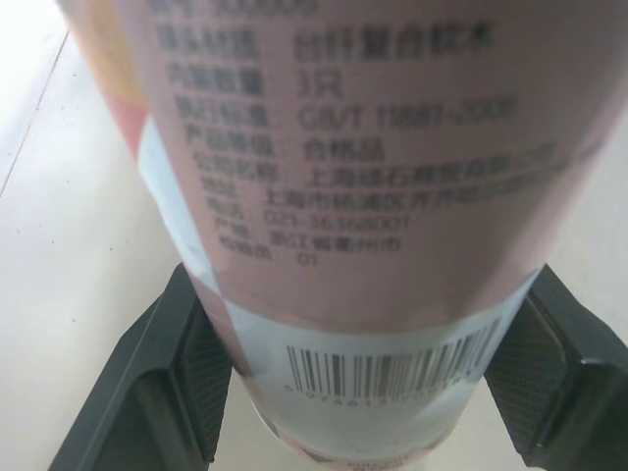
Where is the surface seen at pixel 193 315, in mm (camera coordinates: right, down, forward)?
(-20, 13, 62)

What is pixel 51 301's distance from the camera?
0.140 meters

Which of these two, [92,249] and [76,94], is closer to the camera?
[92,249]

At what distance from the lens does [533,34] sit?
0.036 meters

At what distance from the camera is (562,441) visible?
0.060 m

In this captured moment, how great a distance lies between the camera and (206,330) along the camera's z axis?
6.4cm

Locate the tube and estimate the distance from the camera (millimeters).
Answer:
[334, 215], 47 millimeters

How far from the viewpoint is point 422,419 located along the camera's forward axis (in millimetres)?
64

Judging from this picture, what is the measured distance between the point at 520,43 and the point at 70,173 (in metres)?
0.179

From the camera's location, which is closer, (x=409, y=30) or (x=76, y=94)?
(x=409, y=30)

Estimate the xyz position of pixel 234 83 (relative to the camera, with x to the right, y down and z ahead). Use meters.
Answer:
(-0.008, -0.016, 0.040)

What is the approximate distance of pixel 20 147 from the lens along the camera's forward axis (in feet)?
0.578

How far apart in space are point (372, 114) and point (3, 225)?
182 millimetres

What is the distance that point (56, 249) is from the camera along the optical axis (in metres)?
0.149

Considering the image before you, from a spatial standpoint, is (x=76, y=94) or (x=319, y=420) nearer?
(x=319, y=420)

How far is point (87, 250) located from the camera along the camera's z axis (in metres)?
0.146

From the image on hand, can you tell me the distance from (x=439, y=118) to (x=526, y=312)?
40 millimetres
